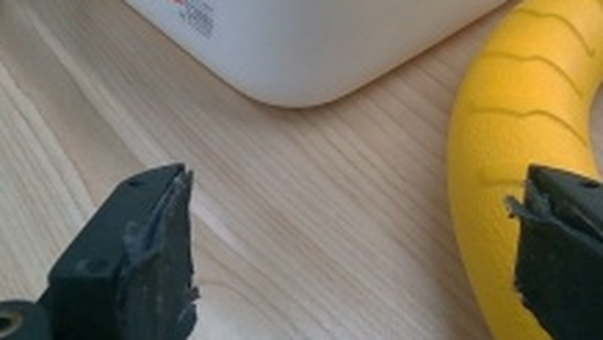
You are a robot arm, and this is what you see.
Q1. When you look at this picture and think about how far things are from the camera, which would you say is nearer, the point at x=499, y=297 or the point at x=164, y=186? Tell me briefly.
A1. The point at x=164, y=186.

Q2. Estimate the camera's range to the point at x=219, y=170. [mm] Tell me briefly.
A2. Its depth is about 203 millimetres.

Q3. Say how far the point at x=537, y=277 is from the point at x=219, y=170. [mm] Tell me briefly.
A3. Looks like 129 millimetres.

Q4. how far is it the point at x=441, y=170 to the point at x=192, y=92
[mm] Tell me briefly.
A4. Around 97 millimetres, point to point.

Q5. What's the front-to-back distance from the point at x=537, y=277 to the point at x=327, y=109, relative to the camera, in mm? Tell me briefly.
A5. 132 millimetres farther.

